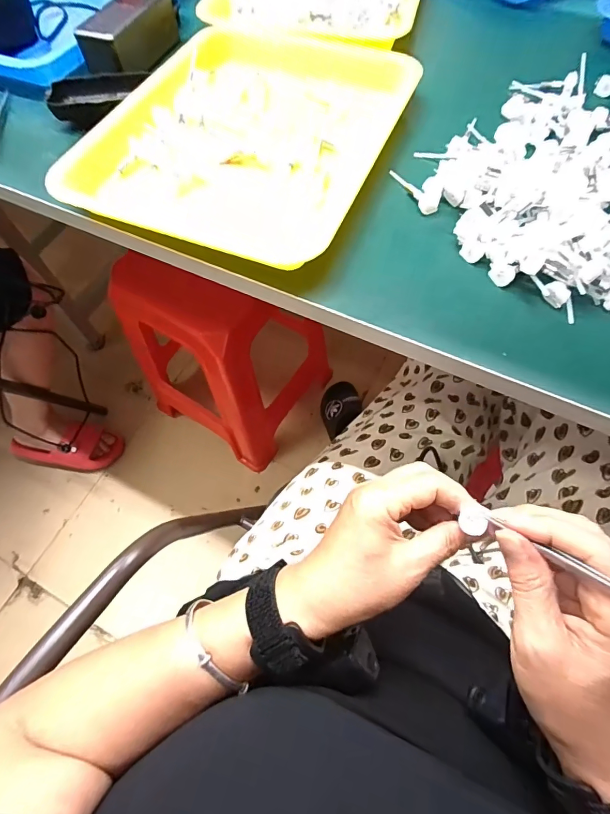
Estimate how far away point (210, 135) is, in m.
0.390
